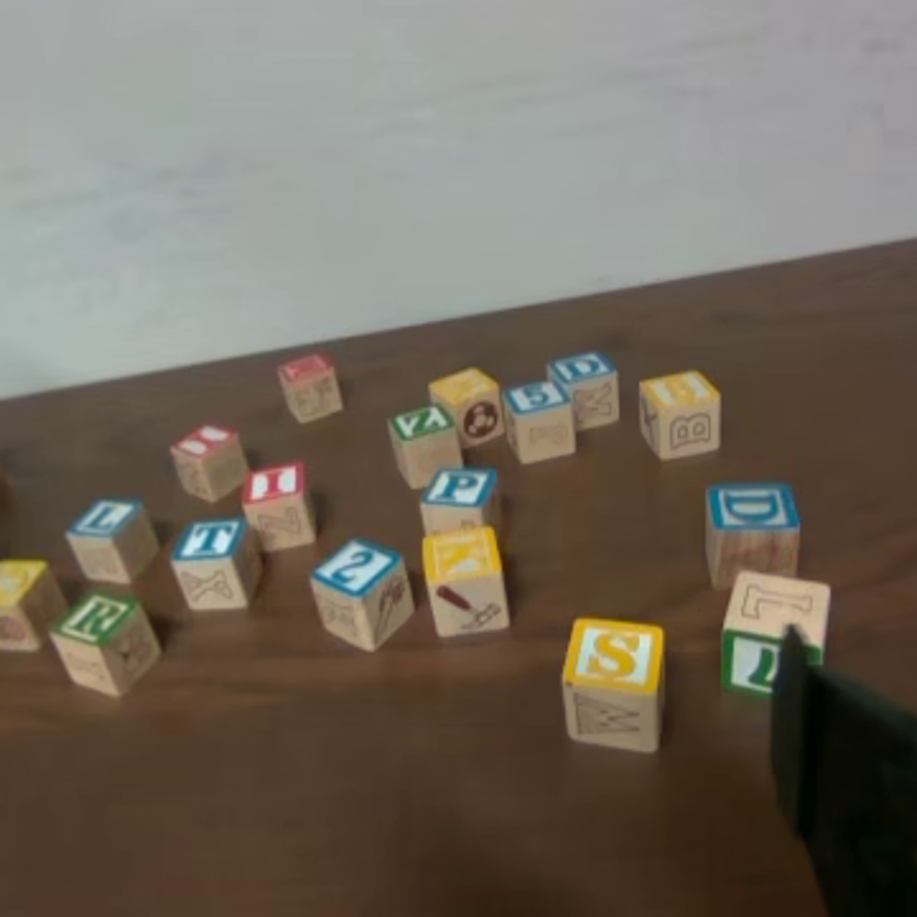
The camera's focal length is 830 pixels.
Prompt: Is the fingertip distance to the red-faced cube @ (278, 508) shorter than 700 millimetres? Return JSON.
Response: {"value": true}

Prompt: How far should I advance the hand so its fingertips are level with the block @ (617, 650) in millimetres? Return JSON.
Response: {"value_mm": 154}

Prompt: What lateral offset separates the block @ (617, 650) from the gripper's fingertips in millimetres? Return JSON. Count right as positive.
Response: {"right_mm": 90}

